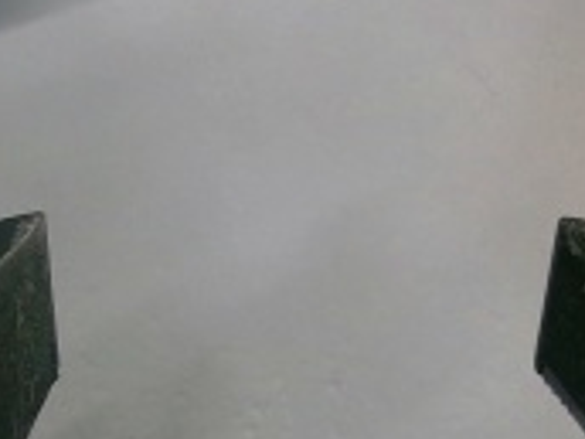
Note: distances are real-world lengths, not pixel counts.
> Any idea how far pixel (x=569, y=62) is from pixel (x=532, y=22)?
1.6 cm
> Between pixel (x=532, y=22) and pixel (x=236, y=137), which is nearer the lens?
pixel (x=236, y=137)
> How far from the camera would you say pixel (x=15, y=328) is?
9.0 cm
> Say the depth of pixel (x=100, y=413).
13.5 cm
